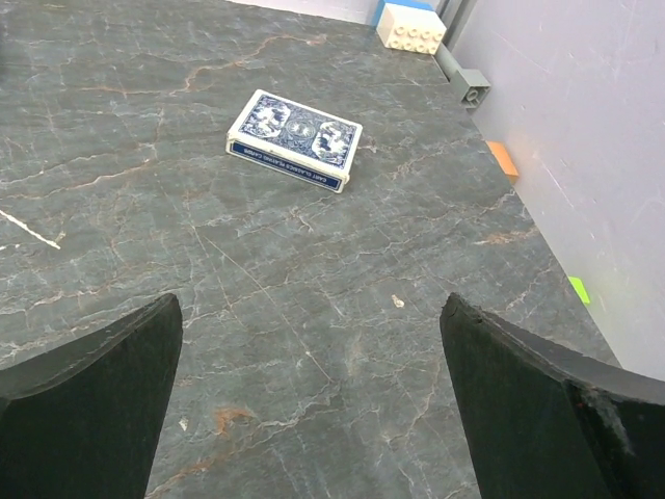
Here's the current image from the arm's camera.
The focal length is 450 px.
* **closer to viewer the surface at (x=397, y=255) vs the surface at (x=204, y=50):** surface at (x=397, y=255)
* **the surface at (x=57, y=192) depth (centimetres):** 26
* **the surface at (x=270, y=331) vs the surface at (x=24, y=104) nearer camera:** surface at (x=270, y=331)
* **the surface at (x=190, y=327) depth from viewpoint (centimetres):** 24
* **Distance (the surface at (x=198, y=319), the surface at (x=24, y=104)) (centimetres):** 21
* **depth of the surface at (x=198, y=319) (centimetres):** 24
